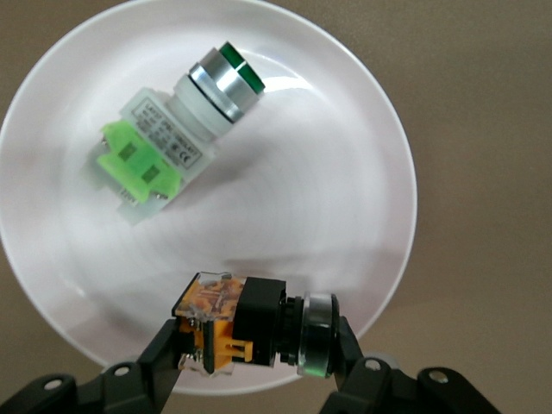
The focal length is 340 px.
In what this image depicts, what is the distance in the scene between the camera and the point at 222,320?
0.419 ft

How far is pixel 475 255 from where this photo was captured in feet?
0.585

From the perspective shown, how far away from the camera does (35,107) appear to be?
135 mm

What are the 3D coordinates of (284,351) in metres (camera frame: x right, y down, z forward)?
(0.002, 0.057, 0.133)

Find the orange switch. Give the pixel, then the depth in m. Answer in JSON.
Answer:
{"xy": [227, 325], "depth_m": 0.129}

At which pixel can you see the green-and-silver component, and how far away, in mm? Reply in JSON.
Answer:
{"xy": [176, 130], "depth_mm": 127}

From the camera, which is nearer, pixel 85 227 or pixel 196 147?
pixel 196 147

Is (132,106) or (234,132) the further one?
(234,132)

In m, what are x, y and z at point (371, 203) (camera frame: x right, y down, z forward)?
(0.045, -0.002, 0.162)

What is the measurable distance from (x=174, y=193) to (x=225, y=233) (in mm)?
41

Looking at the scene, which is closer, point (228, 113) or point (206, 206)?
point (228, 113)

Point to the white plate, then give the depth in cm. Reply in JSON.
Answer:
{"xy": [362, 165], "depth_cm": 15.7}

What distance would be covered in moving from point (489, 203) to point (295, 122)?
0.109 metres

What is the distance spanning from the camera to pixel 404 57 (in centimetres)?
15.0

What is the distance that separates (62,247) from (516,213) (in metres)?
0.230

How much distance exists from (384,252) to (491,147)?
7.4cm

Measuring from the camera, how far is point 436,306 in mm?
186

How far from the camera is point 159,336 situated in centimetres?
13.5

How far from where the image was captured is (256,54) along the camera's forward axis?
0.143 metres

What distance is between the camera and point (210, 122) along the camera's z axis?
0.130 m
